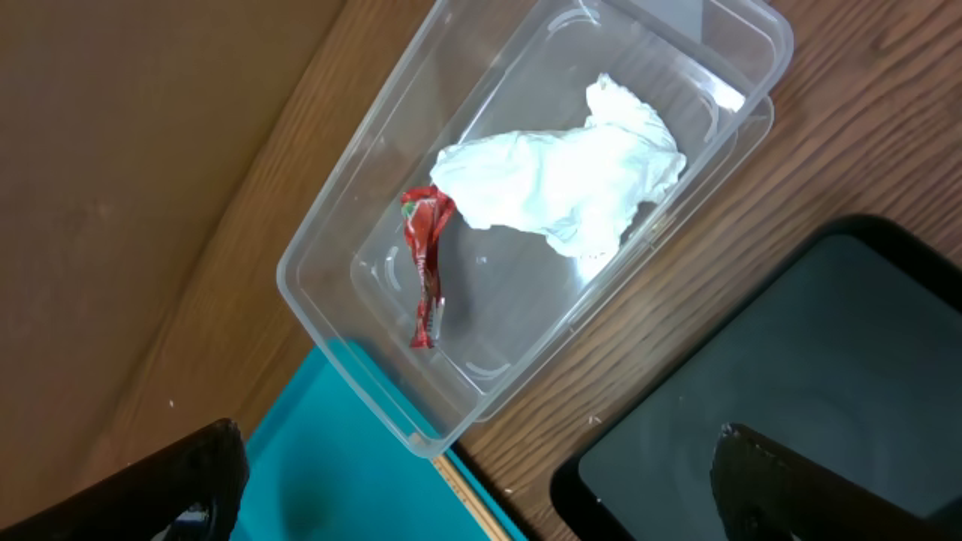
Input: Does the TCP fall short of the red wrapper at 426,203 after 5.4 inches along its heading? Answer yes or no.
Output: yes
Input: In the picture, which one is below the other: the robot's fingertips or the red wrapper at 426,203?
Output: the robot's fingertips
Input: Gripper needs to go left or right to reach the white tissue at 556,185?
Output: right
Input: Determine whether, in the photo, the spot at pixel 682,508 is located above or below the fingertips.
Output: below
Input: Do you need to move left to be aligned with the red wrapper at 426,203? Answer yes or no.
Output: yes
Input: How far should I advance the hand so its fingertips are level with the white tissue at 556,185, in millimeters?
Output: roughly 259 millimeters
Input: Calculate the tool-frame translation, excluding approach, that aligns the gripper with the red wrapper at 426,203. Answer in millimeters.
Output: 43 millimeters to the left and 46 millimeters down
